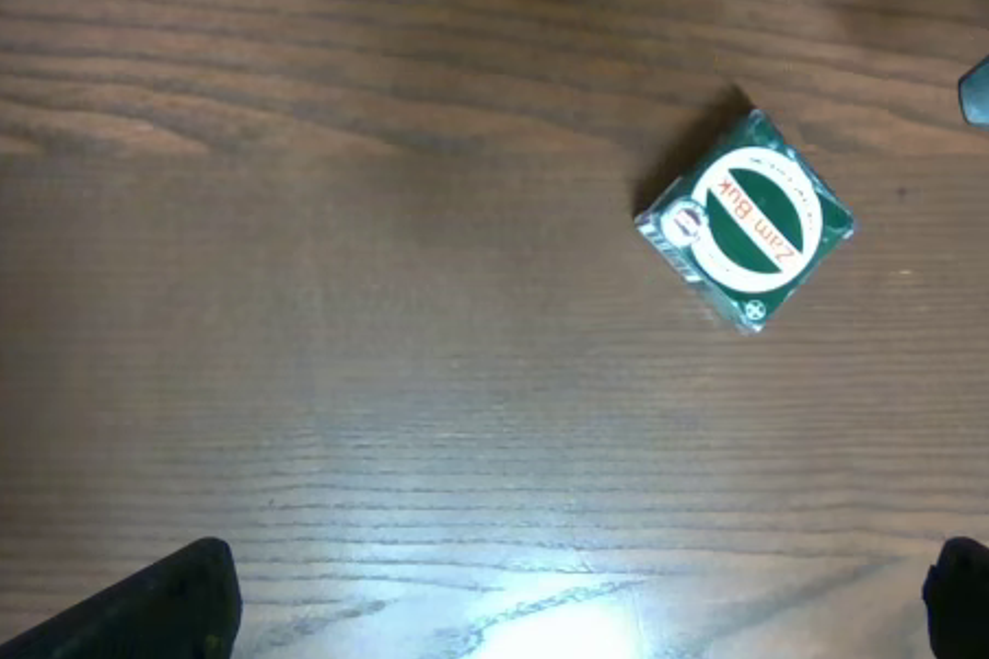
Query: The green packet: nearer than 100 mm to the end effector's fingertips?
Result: No
